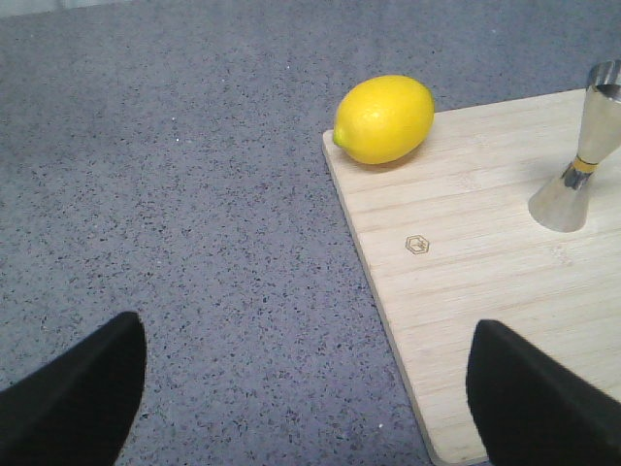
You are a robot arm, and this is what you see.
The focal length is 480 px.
Depth to the surface at (287, 169), please.
=> Roughly 42.6 centimetres
distance camera the surface at (427, 250)
=> Roughly 34.3 centimetres
How far from the camera would you say the surface at (407, 270) is?
=> Roughly 33.3 centimetres
What's the camera's distance to the surface at (519, 311)?
=> Roughly 31.1 centimetres
What's the 3D distance the surface at (519, 311) to the surface at (580, 243)?
=> Roughly 7.9 centimetres
